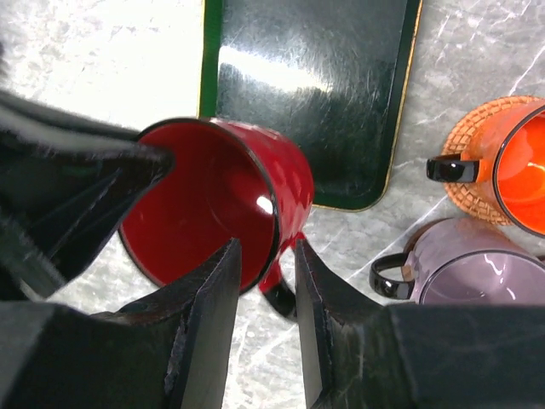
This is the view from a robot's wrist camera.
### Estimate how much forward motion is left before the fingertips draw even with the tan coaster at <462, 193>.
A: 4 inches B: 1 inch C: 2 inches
A

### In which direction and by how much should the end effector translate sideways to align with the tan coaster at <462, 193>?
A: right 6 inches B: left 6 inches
A

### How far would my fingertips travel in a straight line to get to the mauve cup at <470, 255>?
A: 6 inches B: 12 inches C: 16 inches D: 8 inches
A

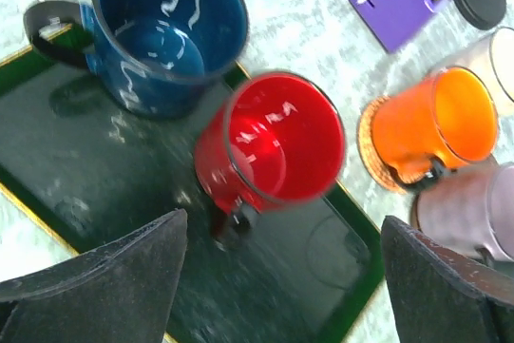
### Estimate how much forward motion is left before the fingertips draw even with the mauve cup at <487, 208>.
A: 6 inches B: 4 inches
B

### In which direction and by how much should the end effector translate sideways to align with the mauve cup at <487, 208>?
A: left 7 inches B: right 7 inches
B

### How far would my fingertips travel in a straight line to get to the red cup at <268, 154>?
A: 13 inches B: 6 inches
B

